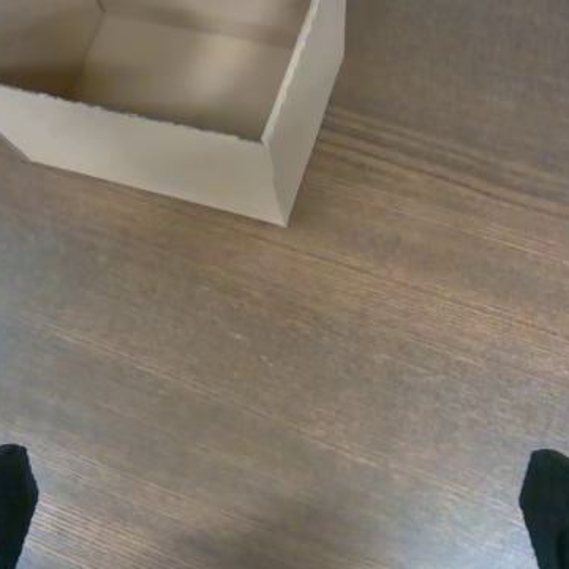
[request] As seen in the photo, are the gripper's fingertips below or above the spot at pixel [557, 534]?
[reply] In the photo, the gripper's fingertips are above the spot at pixel [557, 534].
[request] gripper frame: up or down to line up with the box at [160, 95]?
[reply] Go up.
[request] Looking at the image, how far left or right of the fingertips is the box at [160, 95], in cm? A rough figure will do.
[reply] Probably 9 cm to the left.
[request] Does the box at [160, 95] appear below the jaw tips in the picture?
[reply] No.
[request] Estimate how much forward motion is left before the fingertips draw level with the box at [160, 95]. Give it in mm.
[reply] Around 317 mm to go.
